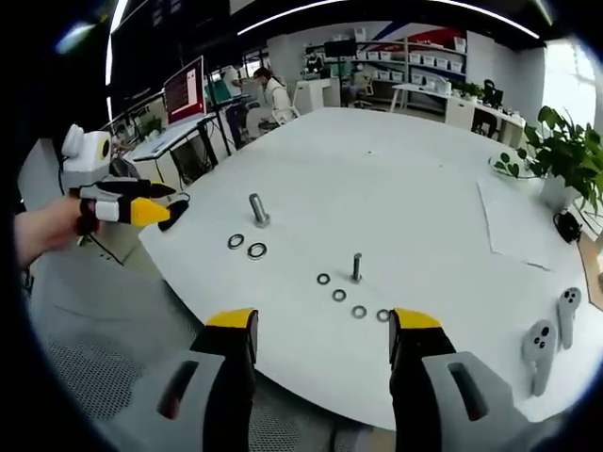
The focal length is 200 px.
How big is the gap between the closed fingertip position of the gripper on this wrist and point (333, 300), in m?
0.138

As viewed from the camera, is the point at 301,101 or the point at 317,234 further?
the point at 301,101

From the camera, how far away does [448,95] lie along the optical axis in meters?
2.015

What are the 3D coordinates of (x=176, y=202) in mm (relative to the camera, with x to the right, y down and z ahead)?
(-393, -61, 462)

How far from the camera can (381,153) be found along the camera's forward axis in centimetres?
54.6

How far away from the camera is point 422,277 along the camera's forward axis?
260mm

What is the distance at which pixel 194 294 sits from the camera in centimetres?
27.8

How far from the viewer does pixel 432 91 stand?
2.065 metres

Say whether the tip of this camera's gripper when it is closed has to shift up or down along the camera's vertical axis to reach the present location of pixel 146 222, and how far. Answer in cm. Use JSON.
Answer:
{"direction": "up", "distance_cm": 5.7}

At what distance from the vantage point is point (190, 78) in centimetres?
49.4

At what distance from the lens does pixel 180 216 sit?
0.448m

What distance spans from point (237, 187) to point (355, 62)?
5.862 metres

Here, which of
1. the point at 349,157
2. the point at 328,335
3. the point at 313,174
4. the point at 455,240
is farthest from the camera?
the point at 349,157

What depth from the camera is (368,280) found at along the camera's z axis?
271mm

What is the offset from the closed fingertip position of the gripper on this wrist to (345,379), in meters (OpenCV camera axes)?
(0.023, 0.124, 0.051)

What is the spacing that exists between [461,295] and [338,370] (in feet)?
0.669

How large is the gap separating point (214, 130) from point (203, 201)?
2067 mm

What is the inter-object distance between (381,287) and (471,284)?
0.509 feet

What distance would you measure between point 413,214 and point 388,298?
7.28 inches

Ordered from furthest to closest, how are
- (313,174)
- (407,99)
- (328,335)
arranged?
(407,99) → (313,174) → (328,335)

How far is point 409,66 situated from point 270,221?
568.9 cm

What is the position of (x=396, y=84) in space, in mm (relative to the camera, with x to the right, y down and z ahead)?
(2138, -3721, 3996)

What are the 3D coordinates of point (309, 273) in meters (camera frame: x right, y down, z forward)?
(-0.009, 0.073, 0.292)

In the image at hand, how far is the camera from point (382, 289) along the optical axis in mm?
258

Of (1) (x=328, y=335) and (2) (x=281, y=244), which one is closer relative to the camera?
(1) (x=328, y=335)

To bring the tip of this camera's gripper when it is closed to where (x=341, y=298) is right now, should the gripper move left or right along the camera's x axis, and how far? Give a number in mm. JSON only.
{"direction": "right", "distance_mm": 24}

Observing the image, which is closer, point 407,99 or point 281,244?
point 281,244
